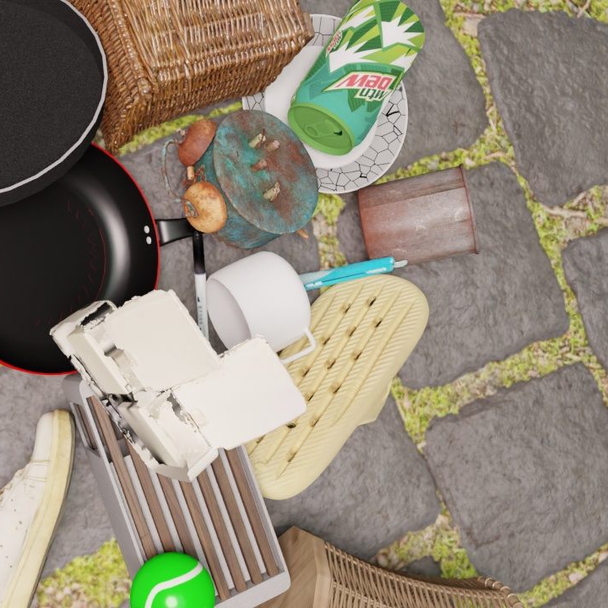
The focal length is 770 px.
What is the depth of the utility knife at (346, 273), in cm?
76.7
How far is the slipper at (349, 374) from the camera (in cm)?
76.0
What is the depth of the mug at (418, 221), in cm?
78.9
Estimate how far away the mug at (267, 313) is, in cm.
73.0
